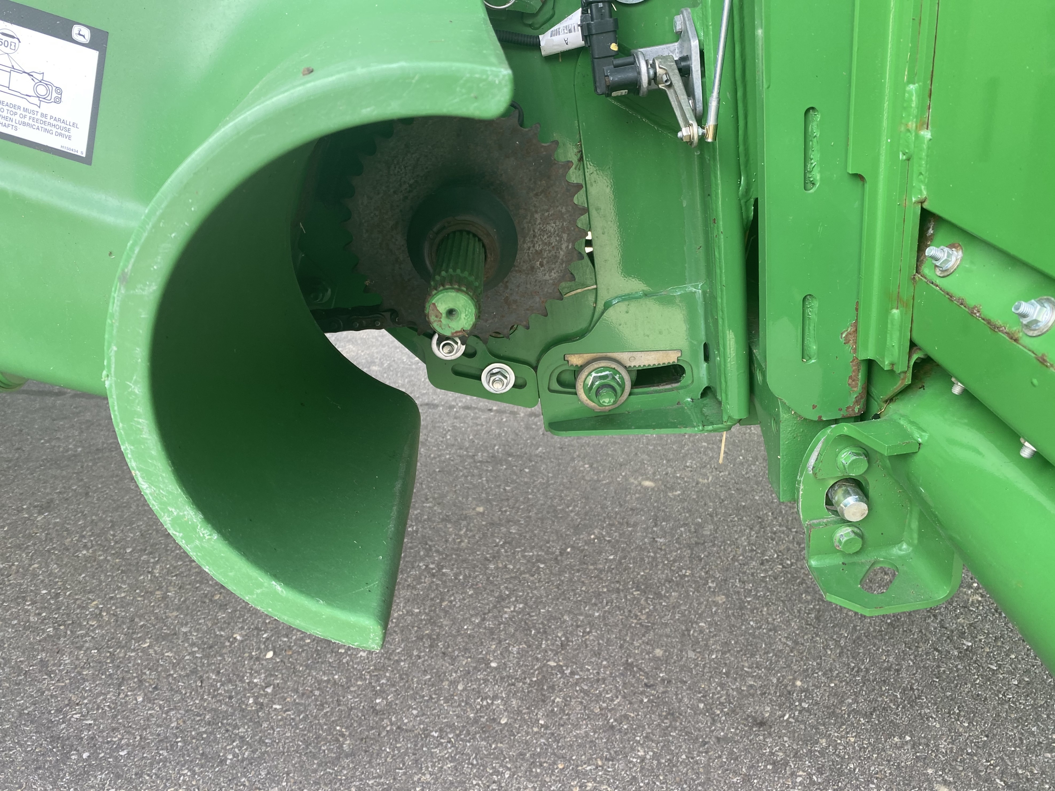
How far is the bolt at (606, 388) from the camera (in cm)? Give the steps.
Opposite edges: (575, 385), (631, 385)
True size ≈ 5.6 cm
Apparent size = 631 - 575 = 56 px
Focal length ≈ 790 px
Distance = focal length × true size / apparent size = 790 × 5.6 / 56 = 79.0 cm
